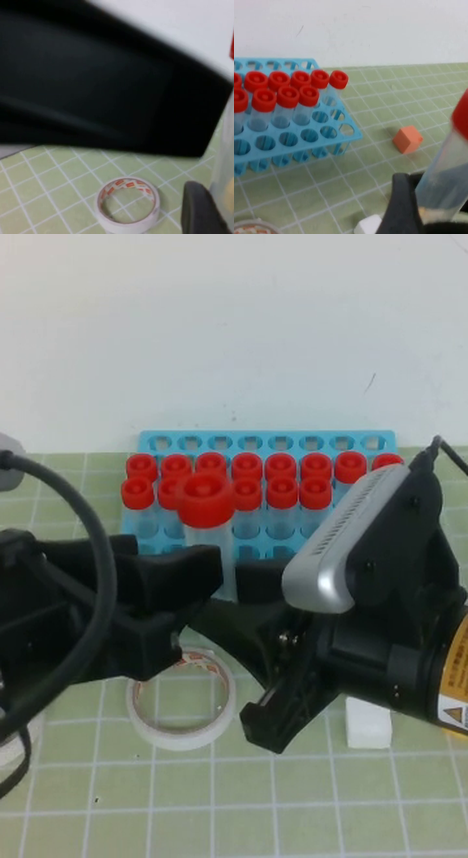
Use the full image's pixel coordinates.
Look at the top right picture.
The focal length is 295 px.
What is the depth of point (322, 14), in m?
0.504
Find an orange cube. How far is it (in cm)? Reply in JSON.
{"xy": [407, 139], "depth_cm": 50.8}
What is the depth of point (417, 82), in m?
0.716
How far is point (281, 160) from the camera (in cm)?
40.8
